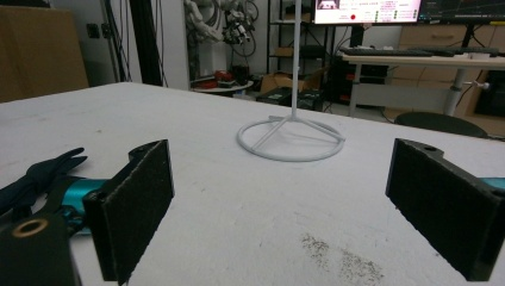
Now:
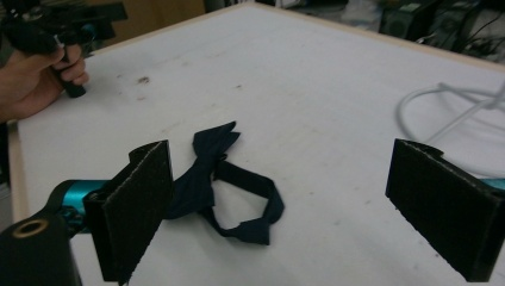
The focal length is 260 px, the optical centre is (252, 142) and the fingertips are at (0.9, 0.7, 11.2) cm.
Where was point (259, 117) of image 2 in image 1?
[113, 149]
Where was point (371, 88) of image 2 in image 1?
[220, 124]
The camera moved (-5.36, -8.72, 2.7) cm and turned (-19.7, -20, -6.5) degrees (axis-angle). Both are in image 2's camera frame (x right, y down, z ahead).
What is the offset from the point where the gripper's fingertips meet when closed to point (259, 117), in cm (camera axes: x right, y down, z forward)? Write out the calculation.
Match in image 1: (113, 149)
Lens distortion: small
Without the rotation = (113, 149) rotated by (19.7, 20, 6.5) degrees = (216, 50)
Parallax in y = 50 − 117 = -67 px
Pixels from centre = 50 − 142 = -92 px
Depth = (focal length × move down − pixels from centre × move ahead) ÷ parallax = (260 × (-8.72) − (-92) × 2.7) ÷ (-67) = (-2267.2 − (-248.4)) ÷ (-67) = -2018.8 ÷ (-67) = 30.1 cm
Right of the camera = (x − centre x) × depth ÷ focal length = (259 − 252) × 30.1 ÷ 260 = 0.8 cm
Down from the camera = (y − centre y) × depth ÷ focal length = (117 − 142) × 30.1 ÷ 260 = -2.9 cm
Offset = (right, down, depth) − fingertips = (0.8, -2.9, 30.1) − (0.9, 0.7, 11.2) = (-0.1, -3.6, 18.9) cm
Between the fingers? no
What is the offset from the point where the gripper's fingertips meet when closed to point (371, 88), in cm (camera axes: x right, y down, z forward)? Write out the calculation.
Match in image 1: (220, 124)
Lens distortion: small
Without the rotation = (220, 124) rotated by (19.7, 20, 6.5) degrees = (322, 27)
Parallax in y = 27 − 88 = -61 px
Pixels from centre = 27 − 142 = -115 px
Depth = (focal length × move down − pixels from centre × move ahead) ÷ parallax = (260 × (-8.72) − (-115) × 2.7) ÷ (-61) = (-2267.2 − (-310.5)) ÷ (-61) = -1956.7 ÷ (-61) = 32.1 cm
Right of the camera = (x − centre x) × depth ÷ focal length = (371 − 252) × 32.1 ÷ 260 = 14.7 cm
Down from the camera = (y − centre y) × depth ÷ focal length = (88 − 142) × 32.1 ÷ 260 = -6.7 cm
Offset = (right, down, depth) − fingertips = (14.7, -6.7, 32.1) − (0.9, 0.7, 11.2) = (13.8, -7.4, 20.9) cm
Between the fingers? no
